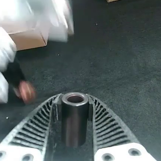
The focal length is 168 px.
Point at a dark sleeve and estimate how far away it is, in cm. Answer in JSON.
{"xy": [74, 117], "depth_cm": 12.0}
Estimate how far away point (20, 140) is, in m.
0.085
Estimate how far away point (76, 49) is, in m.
0.294
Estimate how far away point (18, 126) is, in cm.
9.2
